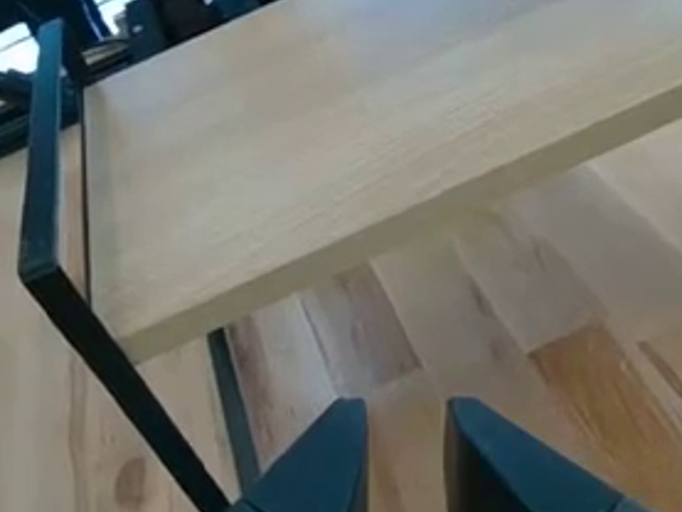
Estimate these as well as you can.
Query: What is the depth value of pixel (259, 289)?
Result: Looks like 9.2 in.
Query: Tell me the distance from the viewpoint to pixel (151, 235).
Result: The camera is 10.4 in from pixel (151, 235).
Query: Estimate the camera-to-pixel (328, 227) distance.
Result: I'd say 9.3 in.
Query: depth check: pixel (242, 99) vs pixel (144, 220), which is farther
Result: Pixel (242, 99), by depth.
